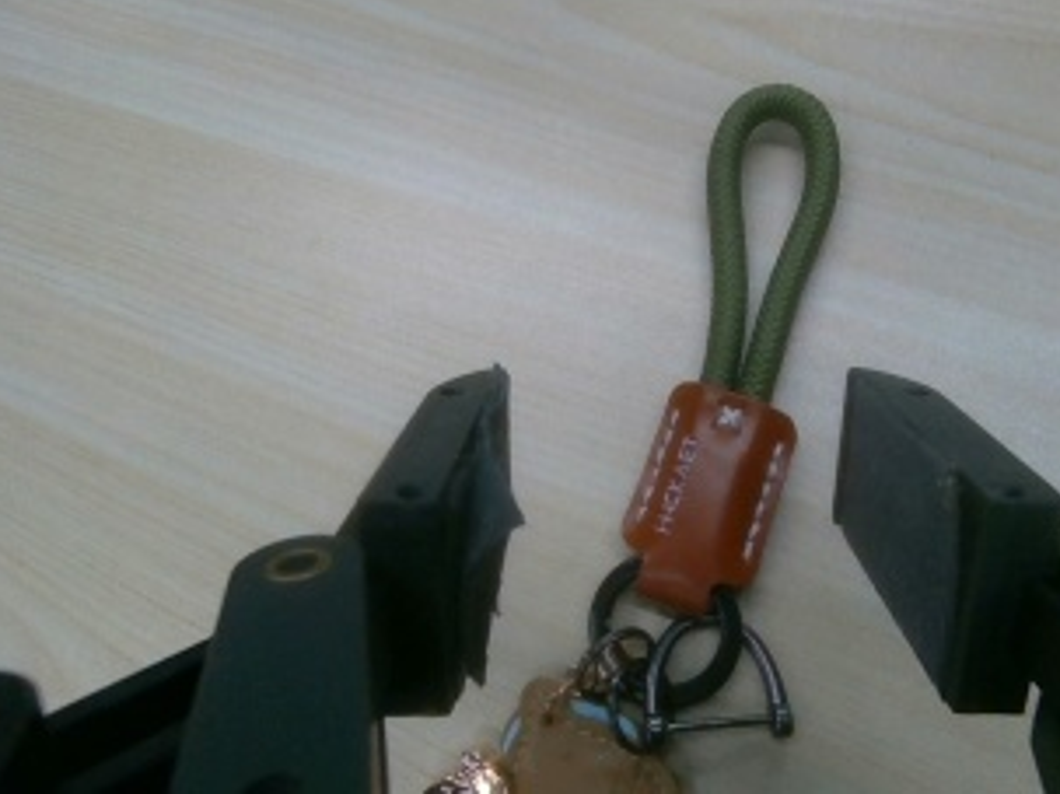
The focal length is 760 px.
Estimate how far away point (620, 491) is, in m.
0.15
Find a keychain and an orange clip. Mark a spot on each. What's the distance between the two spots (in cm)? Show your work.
Keychain: pixel (596, 722), depth ≈ 13.5 cm
Orange clip: pixel (697, 519), depth ≈ 13.5 cm
Gap across the image ≈ 4.1 cm
Depth gap = 13.5 - 13.5 = 0.0 cm
Distance = sqrt(gap across the image^2 + depth gap^2) = sqrt(4.1^2 + 0.0^2) = 4.1 cm
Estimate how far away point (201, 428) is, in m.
0.17
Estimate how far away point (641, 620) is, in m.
0.14
